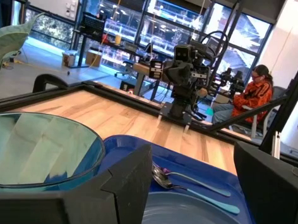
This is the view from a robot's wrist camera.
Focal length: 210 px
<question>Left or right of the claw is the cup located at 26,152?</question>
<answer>left</answer>
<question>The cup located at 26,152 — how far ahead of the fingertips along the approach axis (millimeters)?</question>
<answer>46</answer>
